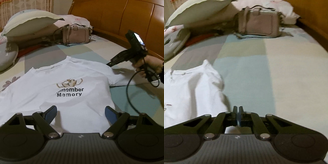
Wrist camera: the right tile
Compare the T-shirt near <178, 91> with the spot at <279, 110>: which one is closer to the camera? The spot at <279, 110>
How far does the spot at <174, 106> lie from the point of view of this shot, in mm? 184 millimeters
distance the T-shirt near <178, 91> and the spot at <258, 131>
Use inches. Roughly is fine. 10 inches
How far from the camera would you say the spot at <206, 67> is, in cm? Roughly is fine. 27 centimeters
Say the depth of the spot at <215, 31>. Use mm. 449 millimeters
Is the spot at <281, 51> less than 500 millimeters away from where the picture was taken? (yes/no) Yes
